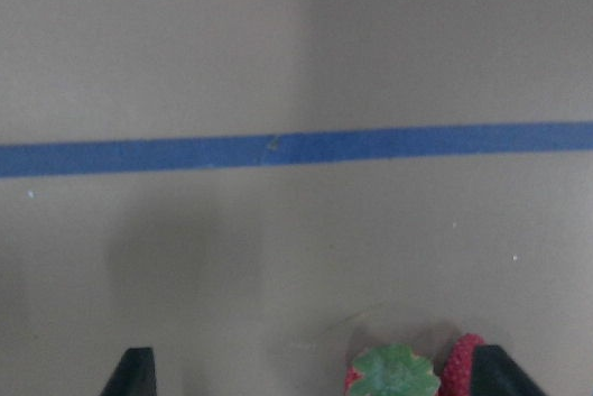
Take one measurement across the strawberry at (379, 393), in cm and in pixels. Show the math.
Physical size: about 2.9 cm
Endpoints: (345, 393), (437, 393)
Apparent size = 437 - 345 = 92 px
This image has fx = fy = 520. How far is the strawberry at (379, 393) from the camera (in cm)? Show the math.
Distance = focal length * physical size / apparent size = 520 * 2.9 / 92 = 16.4 cm
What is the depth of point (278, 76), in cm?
15.4
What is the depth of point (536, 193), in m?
0.181
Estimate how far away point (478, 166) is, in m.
0.174
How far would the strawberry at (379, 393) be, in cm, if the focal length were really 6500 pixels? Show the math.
Distance = focal length * physical size / apparent size = 6500 * 2.9 / 92 = 204.9 cm
